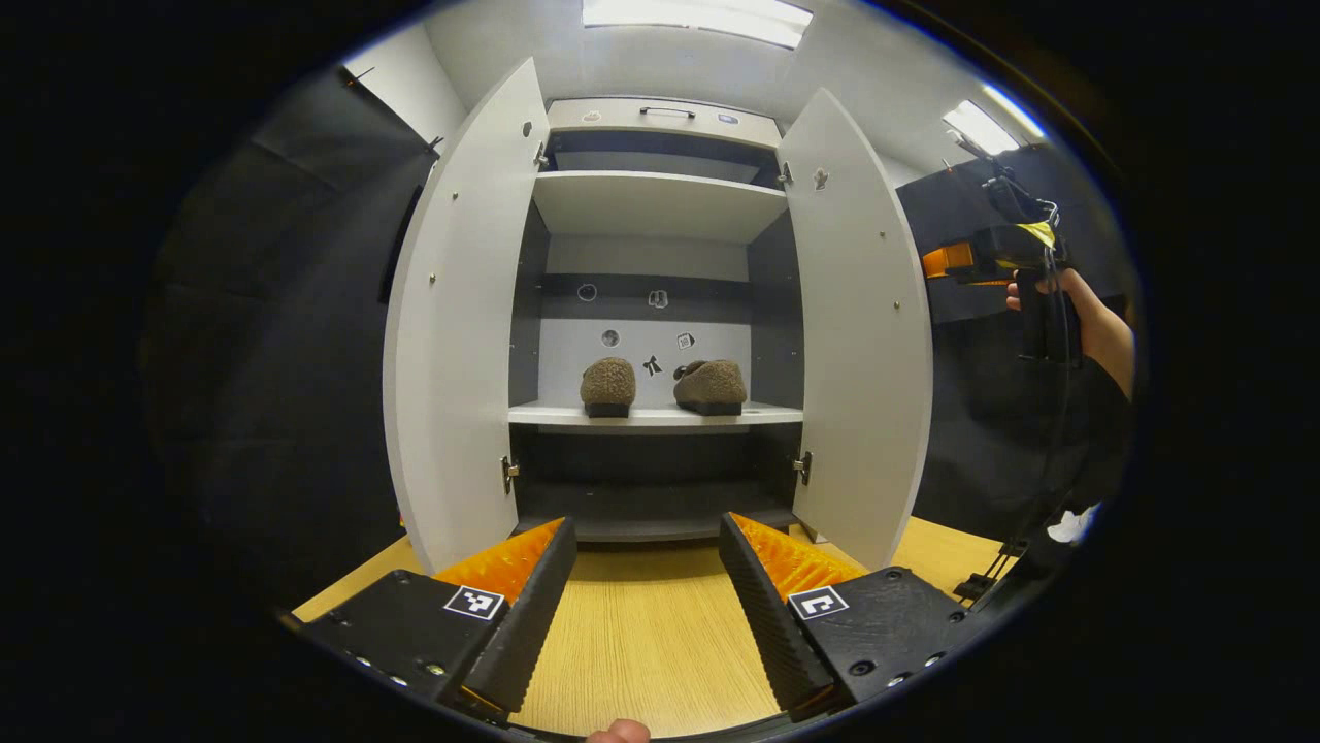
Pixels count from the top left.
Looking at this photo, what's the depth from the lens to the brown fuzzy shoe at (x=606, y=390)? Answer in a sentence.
The depth of the brown fuzzy shoe at (x=606, y=390) is 413 mm.
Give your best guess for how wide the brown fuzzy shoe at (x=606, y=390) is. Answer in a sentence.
The breadth of the brown fuzzy shoe at (x=606, y=390) is about 73 mm.
